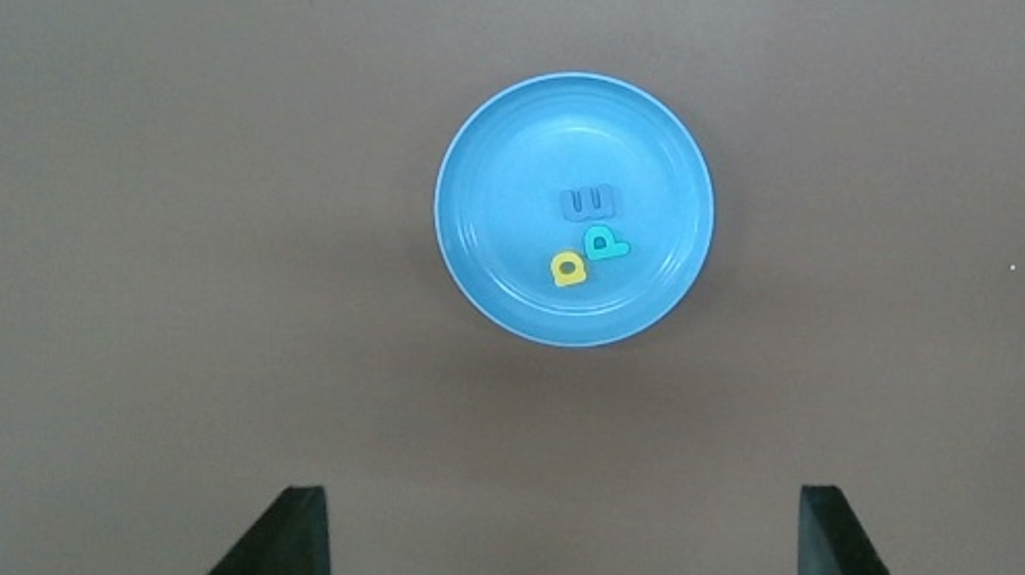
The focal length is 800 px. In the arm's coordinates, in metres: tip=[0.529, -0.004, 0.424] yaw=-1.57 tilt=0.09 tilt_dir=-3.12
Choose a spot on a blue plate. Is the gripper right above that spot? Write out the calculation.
Blue plate: at (576, 211)
Where the gripper would land: (601, 180)
Gap right in the picture ≈ -0.019 m
Gap up in the picture ≈ -0.022 m
Picture right, in the arm's axes = (cos(yaw), sin(yaw)) = (cos(-1.57), sin(-1.57)) = (0.001, -1.000)
Picture up, in the arm's axes = (-sin(yaw), cos(yaw)) = (1.000, 0.001)
Move = gap right × picture right + gap up × picture up = -0.019 × (0.001, -1.000) + (-0.022) × (1.000, 0.001) = (-0.022, 0.019) m
Target = tip + move = (0.529, -0.004) + (-0.022, 0.019) = (0.507, 0.015) m
Length of the move = √((-0.022)² + 0.019²) = 0.029 m
Lined up (within 0.02 m)? 0.029 ≥ 0.02, so no
